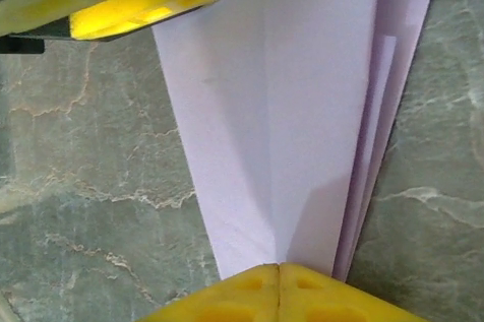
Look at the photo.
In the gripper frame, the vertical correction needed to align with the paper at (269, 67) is 0.04 m up.
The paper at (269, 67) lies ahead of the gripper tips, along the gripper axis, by 0.03 m.
